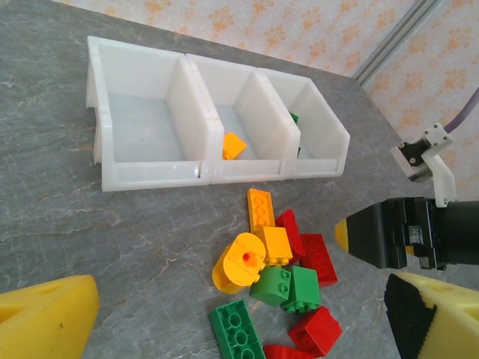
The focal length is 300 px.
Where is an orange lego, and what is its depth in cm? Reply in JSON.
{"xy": [260, 203], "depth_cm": 38.8}
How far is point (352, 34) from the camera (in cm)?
76.6
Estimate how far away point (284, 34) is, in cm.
69.9
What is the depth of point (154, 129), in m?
0.40
